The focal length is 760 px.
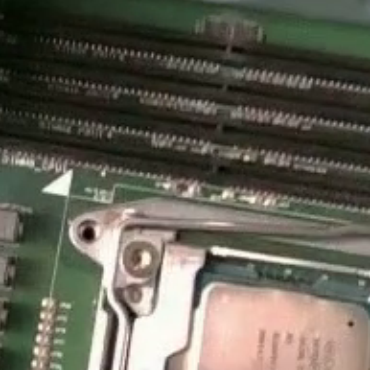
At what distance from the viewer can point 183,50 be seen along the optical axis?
192 millimetres

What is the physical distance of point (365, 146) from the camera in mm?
193

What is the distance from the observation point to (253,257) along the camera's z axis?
18.1 centimetres

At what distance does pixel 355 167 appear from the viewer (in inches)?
7.62

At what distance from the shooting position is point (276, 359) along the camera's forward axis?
0.582ft

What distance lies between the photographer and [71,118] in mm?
187

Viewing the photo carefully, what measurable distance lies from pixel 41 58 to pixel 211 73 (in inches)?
1.70

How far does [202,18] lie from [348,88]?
0.133 feet

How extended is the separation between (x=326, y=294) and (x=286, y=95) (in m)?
0.05

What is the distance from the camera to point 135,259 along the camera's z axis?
0.18 metres

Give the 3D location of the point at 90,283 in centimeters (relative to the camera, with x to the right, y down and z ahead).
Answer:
(-2.3, 2.3, 18.3)

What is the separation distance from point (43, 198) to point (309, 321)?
0.07 m

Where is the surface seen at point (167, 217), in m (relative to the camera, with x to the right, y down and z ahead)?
(-0.004, 0.007, 0.183)

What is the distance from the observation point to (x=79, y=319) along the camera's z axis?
0.18 meters

